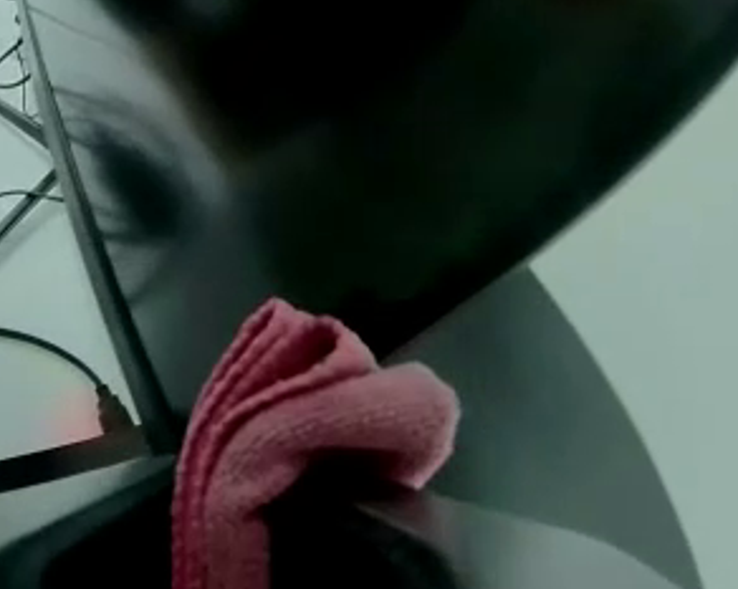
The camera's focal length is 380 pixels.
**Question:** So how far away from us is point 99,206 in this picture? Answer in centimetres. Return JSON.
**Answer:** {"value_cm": 14.7}

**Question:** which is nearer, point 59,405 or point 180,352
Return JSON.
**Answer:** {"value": "point 180,352"}

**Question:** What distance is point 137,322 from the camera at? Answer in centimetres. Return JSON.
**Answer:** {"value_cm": 13.7}

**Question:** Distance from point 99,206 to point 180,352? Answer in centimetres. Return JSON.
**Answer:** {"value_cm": 8.9}

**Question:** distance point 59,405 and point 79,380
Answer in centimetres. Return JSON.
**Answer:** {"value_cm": 2.6}

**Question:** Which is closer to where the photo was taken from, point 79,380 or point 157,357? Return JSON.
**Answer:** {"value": "point 157,357"}

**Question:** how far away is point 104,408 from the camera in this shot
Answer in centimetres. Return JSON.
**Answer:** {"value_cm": 20.6}

